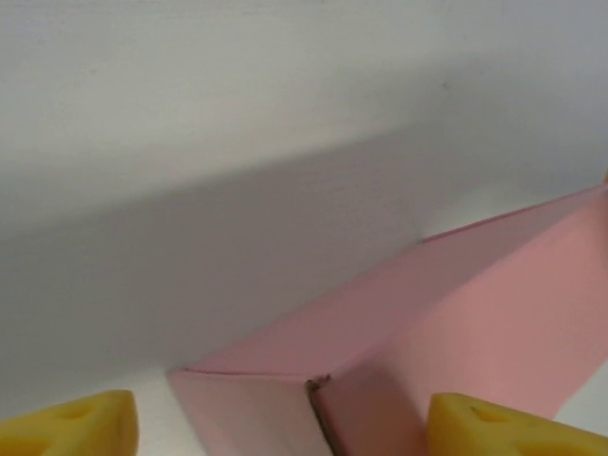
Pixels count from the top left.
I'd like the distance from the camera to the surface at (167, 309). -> Approx. 6.7in
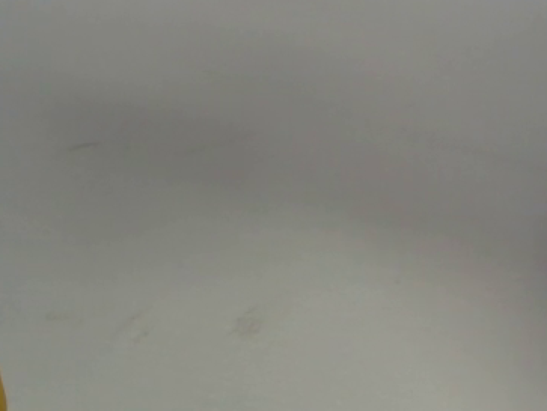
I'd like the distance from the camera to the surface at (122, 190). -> Approx. 9.7in
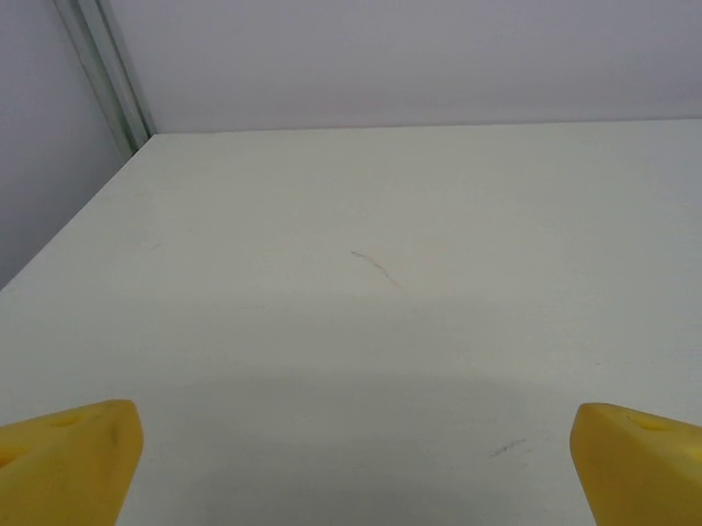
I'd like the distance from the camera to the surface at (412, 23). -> Approx. 15.3in
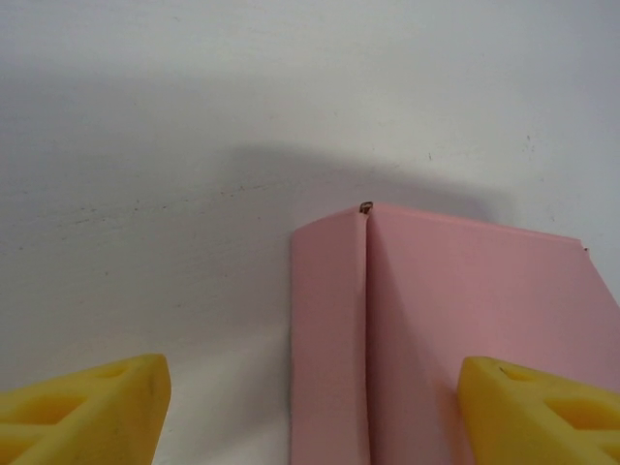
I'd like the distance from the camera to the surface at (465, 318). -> Approx. 4.2in
